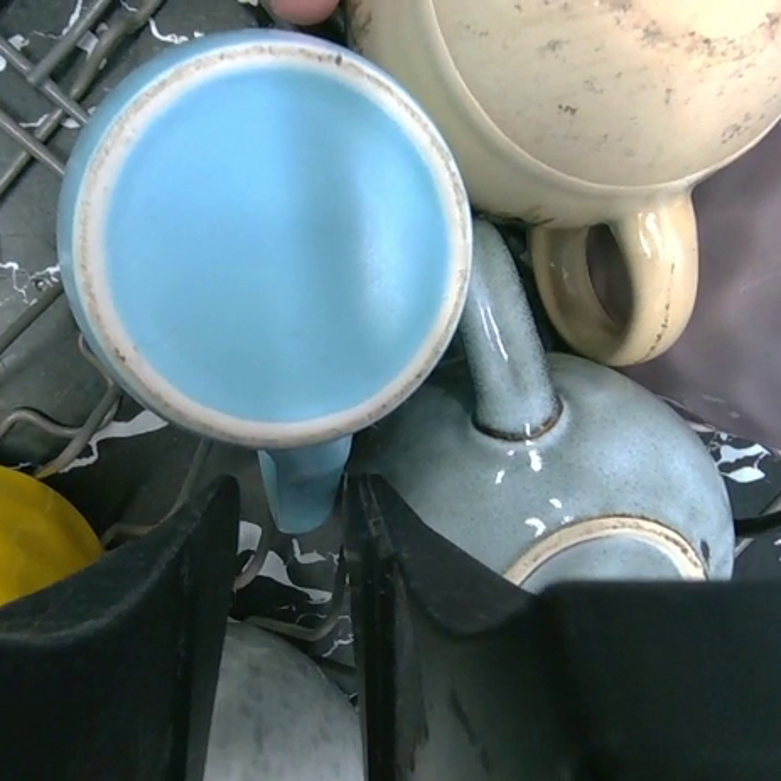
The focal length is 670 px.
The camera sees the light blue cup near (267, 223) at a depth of 9 centimetres.
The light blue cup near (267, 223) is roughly 6 centimetres across.
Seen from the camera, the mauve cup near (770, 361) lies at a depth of 14 centimetres.
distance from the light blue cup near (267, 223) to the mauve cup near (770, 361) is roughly 12 centimetres
